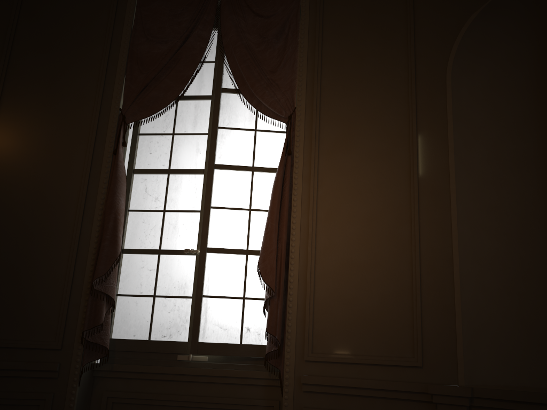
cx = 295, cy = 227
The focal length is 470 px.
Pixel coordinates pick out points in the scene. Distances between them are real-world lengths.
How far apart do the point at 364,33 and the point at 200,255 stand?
1910 mm

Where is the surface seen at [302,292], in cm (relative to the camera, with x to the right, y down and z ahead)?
(5, 41, 297)

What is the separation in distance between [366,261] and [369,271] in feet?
0.21

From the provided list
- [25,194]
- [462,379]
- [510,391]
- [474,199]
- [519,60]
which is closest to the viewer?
[510,391]

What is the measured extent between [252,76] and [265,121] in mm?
334

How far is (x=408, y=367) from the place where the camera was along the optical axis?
2594 mm

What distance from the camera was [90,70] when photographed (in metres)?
3.51

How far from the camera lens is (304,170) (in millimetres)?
3182

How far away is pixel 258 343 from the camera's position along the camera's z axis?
3.16 m

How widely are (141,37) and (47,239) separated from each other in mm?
1678

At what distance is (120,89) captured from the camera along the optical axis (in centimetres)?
350

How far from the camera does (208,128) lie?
365 cm

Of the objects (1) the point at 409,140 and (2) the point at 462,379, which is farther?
(1) the point at 409,140

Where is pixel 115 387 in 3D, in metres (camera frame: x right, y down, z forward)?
(-1.23, 1.09, 3.22)

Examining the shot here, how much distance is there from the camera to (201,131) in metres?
3.65

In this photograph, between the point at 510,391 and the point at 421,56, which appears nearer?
the point at 510,391

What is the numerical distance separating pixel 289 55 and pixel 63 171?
1.80m

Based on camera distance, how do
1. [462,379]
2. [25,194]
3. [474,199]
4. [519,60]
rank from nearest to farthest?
1. [462,379]
2. [474,199]
3. [519,60]
4. [25,194]

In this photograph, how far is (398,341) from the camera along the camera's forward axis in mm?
2658

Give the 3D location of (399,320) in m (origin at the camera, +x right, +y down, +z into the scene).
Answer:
(0.59, 0.53, 2.68)

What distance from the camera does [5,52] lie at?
3365mm

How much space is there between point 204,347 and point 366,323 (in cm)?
109
